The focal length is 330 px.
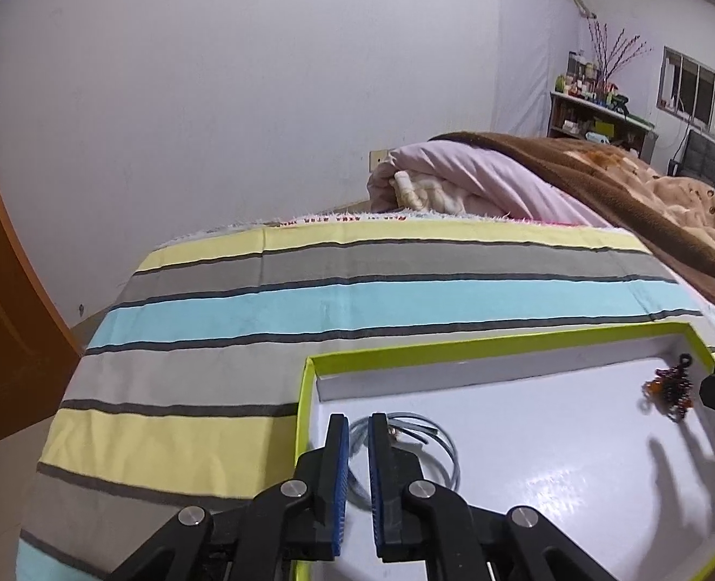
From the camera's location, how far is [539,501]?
11.2cm

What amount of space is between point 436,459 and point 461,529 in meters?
0.084

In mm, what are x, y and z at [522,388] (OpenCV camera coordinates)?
(93, 52, 163)

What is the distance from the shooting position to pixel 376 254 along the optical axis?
27.1cm

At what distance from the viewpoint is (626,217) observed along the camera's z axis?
0.457m

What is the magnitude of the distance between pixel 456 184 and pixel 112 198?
99.3 centimetres

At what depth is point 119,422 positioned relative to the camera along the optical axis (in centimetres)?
14.9

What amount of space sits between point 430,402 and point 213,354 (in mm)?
134

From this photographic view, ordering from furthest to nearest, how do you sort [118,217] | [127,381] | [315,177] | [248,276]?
[315,177]
[118,217]
[248,276]
[127,381]

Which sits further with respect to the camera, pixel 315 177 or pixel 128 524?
pixel 315 177

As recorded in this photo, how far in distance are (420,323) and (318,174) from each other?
3.672 ft

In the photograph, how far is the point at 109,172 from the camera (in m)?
0.774

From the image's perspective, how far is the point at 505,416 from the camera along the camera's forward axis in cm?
15.0

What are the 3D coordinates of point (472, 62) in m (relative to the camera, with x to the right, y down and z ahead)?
(0.538, -1.134, 1.272)

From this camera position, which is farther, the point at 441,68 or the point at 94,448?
the point at 441,68

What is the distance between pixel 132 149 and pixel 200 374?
99.0 centimetres

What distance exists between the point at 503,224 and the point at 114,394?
368 mm

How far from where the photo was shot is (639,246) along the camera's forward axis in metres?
0.303

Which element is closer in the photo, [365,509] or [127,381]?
[365,509]

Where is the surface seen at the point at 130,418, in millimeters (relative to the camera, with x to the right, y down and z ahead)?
(-136, 70, 152)

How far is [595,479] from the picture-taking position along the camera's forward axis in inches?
4.52

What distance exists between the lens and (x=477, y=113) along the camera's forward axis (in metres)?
1.471

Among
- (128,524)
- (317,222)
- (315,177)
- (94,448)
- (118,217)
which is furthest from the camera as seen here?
(315,177)
